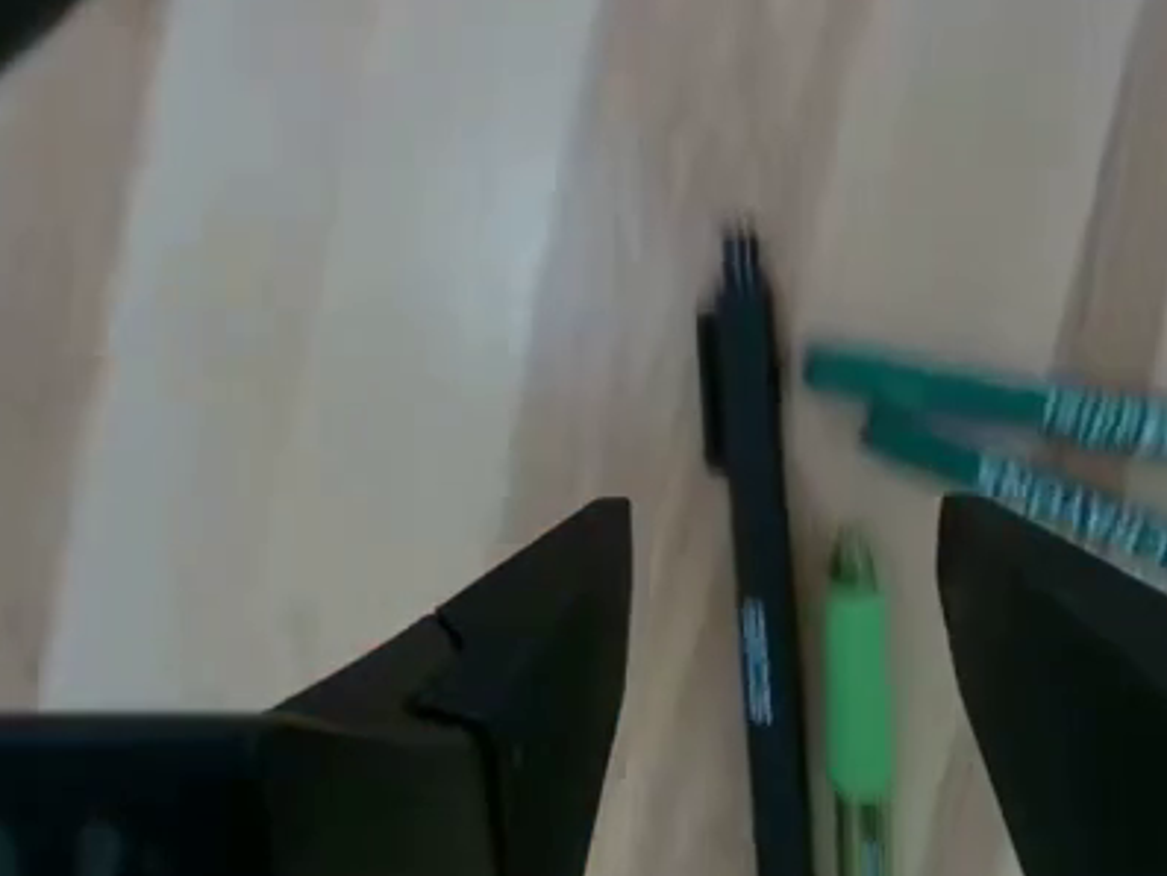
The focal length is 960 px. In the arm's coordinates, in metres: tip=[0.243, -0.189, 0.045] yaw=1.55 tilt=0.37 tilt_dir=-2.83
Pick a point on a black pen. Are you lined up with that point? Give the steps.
Black pen: pixel (739, 357)
Spot straight below the gripper: (805, 484)
Offset right in the image ≈ -0.011 m
Offset up in the image ≈ 0.023 m
Image right, in the arm's axes = (cos(yaw), sin(yaw)) = (cos(1.55), sin(1.55)) = (0.021, 1.000)
Image up, in the arm's axes = (-sin(yaw), cos(yaw)) = (-1.000, 0.021)
Move = offset right * image right + offset up * image up = -0.011 * (0.021, 1.000) + 0.023 * (-1.000, 0.021) = (-0.023, -0.011) m
Goal = tip + move = (0.243, -0.189) + (-0.023, -0.011) = (0.220, -0.200) m
Length of the move = sqrt((-0.023)^2 + (-0.011)^2) = 0.025 m
Lined up (within 0.02 m)? 0.025 >= 0.02, so no
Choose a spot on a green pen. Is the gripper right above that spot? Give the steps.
Green pen: pixel (1112, 421)
Spot straight below the gripper: (805, 484)
Offset right in the image ≈ 0.050 m
Offset up in the image ≈ 0.011 m
Image right, in the arm's axes = (cos(yaw), sin(yaw)) = (cos(1.55), sin(1.55)) = (0.021, 1.000)
Image up, in the arm's axes = (-sin(yaw), cos(yaw)) = (-1.000, 0.021)
Move = offset right * image right + offset up * image up = 0.050 * (0.021, 1.000) + 0.011 * (-1.000, 0.021) = (-0.010, 0.050) m
Goal = tip + move = (0.243, -0.189) + (-0.010, 0.050) = (0.233, -0.139) m
Length of the move = sqrt((-0.010)^2 + 0.050^2) = 0.051 m
Lined up (within 0.02 m)? 0.051 >= 0.02, so no
